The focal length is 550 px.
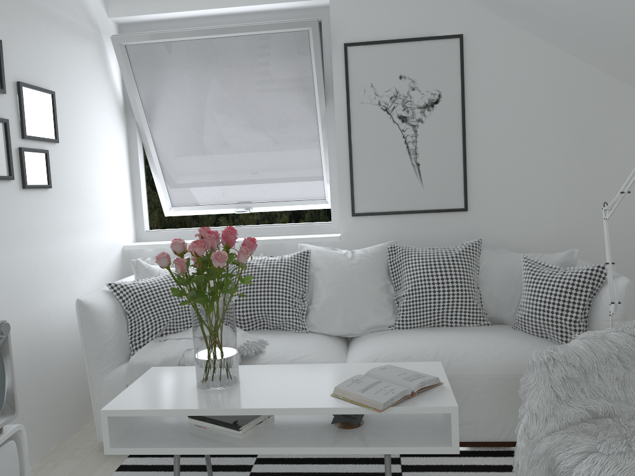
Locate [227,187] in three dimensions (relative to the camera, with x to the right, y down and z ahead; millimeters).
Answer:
(-656, -370, 4028)

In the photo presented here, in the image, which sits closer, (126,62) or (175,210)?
(126,62)

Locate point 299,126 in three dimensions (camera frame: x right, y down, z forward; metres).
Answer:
(-0.12, -0.75, 3.72)

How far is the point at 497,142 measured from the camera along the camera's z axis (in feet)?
11.1

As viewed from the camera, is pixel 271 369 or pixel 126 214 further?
pixel 126 214

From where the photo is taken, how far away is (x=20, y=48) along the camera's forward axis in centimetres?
262

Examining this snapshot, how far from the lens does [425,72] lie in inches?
133

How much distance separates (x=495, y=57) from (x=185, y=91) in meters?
1.97

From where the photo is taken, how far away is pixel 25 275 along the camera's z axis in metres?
2.59

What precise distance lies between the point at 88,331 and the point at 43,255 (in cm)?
46

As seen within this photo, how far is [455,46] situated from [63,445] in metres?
3.12

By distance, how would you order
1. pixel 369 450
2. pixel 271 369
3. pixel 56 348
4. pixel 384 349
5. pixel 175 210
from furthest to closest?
pixel 175 210, pixel 56 348, pixel 384 349, pixel 271 369, pixel 369 450

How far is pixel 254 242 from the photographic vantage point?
2.07 metres

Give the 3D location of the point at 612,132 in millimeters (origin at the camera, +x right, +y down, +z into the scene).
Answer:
(1772, -632, 3305)

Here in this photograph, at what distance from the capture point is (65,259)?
9.61 ft

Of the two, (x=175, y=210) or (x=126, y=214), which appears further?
(x=175, y=210)

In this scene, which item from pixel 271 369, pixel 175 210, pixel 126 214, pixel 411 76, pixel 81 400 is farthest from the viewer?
pixel 175 210

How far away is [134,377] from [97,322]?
0.34 metres

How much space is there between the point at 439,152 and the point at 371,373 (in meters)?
1.82

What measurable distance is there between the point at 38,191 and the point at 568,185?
2.98m

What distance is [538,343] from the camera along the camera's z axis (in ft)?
8.52

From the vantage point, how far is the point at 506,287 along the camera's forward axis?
2934mm

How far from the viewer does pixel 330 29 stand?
3.54 meters
